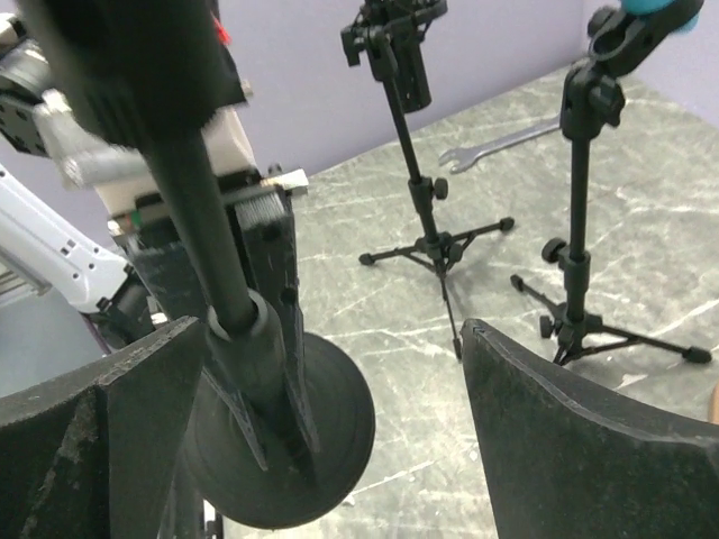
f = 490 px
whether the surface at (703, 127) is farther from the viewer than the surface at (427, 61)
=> no
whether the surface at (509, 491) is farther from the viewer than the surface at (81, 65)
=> yes
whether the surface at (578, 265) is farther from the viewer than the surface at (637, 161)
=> no
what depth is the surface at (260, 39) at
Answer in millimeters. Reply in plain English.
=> The range from the camera to the surface at (260, 39) is 682 millimetres.
